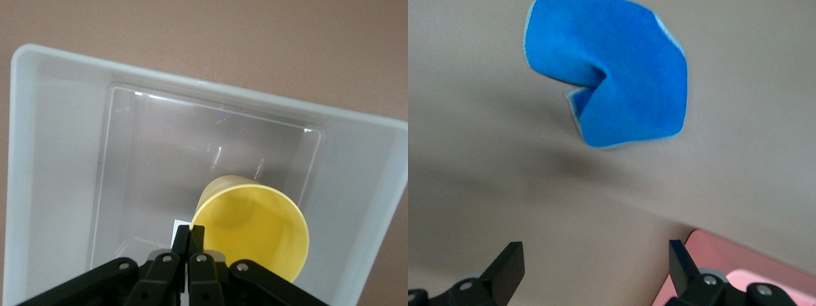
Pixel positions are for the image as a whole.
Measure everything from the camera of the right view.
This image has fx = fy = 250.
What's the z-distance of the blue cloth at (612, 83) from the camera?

roughly 240 millimetres

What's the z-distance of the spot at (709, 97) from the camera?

roughly 292 millimetres

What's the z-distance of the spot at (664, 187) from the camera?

roughly 310 millimetres

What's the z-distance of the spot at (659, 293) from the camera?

roughly 328 millimetres

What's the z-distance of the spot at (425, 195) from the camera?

roughly 294 millimetres

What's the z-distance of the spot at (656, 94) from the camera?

roughly 257 millimetres

